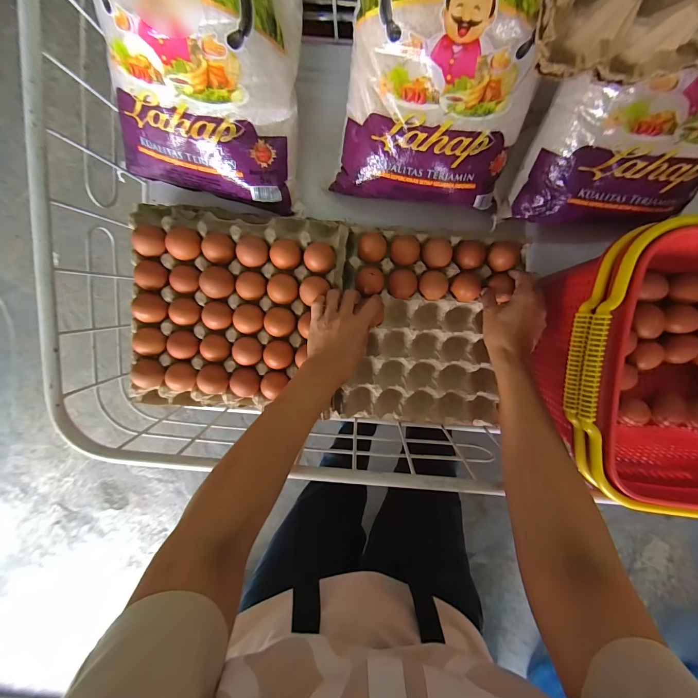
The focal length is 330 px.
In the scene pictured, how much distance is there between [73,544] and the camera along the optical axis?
1.360m

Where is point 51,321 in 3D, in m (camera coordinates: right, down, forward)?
(-0.342, -0.032, 0.373)

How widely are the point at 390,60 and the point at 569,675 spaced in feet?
1.875

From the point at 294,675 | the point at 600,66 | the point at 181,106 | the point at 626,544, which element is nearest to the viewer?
the point at 294,675

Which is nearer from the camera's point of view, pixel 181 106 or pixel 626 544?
pixel 181 106

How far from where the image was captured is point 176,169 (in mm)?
443

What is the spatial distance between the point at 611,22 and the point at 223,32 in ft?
1.139

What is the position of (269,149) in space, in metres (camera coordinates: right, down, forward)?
(-0.104, -0.262, 0.428)

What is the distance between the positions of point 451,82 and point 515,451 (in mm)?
401

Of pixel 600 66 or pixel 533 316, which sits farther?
pixel 533 316

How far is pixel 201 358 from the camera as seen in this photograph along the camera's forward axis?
19.23 inches

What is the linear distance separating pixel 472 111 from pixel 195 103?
1.027 ft

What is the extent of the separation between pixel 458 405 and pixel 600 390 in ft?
0.778

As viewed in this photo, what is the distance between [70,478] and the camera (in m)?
1.289

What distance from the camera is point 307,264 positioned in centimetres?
45.6

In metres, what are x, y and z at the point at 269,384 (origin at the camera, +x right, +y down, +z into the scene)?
(-0.117, 0.052, 0.479)

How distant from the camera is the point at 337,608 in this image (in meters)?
0.363

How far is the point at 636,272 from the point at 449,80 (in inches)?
10.67

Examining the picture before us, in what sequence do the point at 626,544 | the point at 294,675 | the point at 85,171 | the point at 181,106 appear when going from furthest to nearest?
the point at 626,544
the point at 85,171
the point at 181,106
the point at 294,675

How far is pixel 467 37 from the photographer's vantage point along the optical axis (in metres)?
0.322

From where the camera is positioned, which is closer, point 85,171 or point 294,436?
point 294,436

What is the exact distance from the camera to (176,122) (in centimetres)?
38.7

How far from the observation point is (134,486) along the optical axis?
1.311 metres
